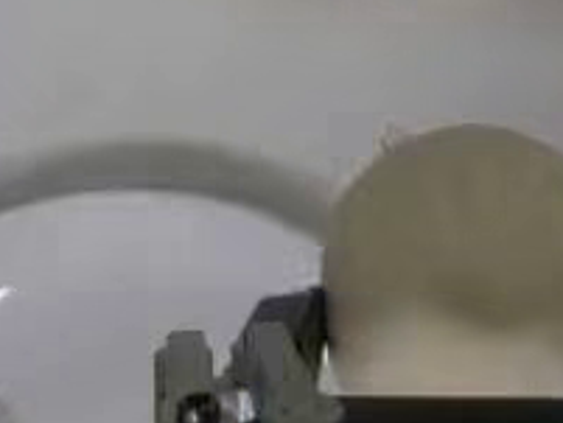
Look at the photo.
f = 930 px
- Can you tell if the surface at [371, 194] is more than 4.2 inches away from the camera?
- yes
- Could you estimate how far the surface at [211, 1] is from the camera? Report lengths in inches.
- 18.0 inches
- What distance is the surface at [236, 284] from the camera at? Report lengths in inches.
- 17.3 inches
- I need the actual distance from the surface at [26, 306] to the surface at [371, 194], not the on-screen one. Report lengths in inches.
- 9.9 inches
- How far from the surface at [141, 57] is the surface at [236, 284]? Report lengths in inches.
- 4.6 inches
